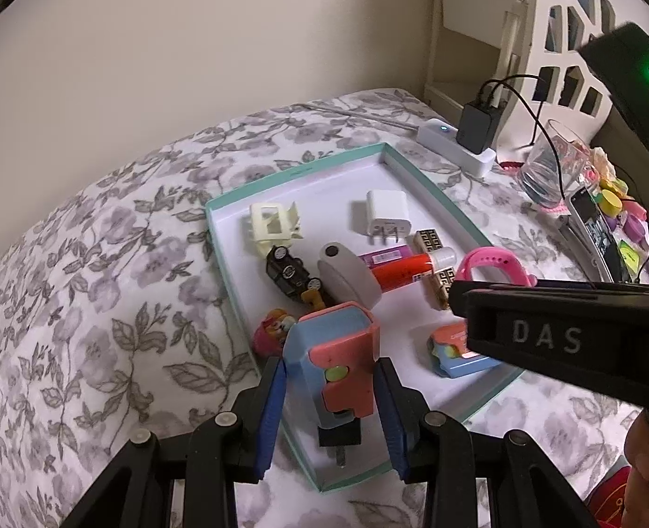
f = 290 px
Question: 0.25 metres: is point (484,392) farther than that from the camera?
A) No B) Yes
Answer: A

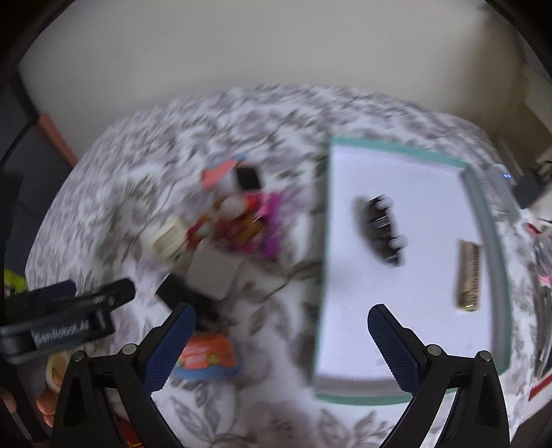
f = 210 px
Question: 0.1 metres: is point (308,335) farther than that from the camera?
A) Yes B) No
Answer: A

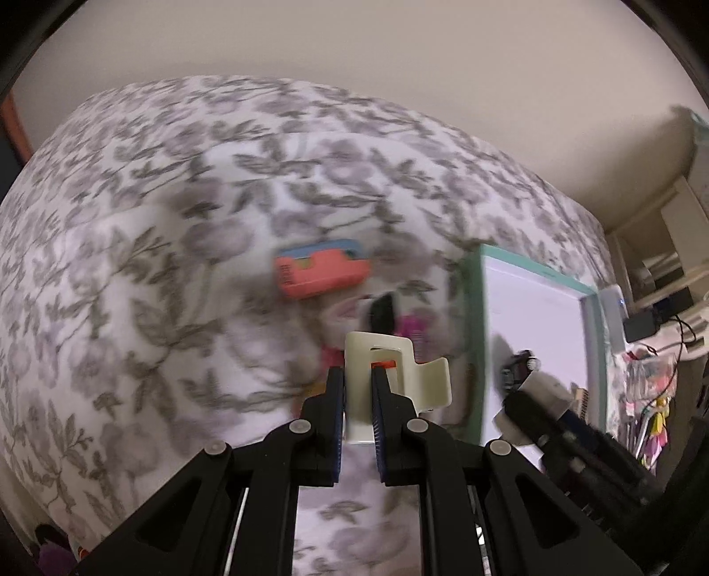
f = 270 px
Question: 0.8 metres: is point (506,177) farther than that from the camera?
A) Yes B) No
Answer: B

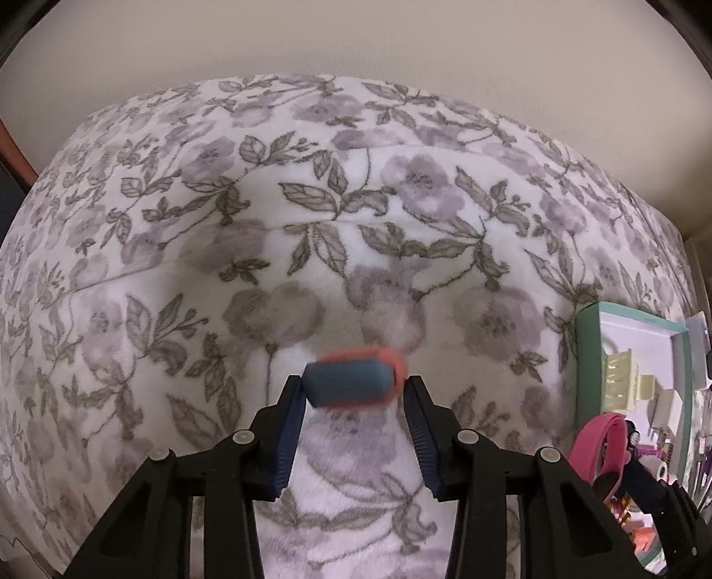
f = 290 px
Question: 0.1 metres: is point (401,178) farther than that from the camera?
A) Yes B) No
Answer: A

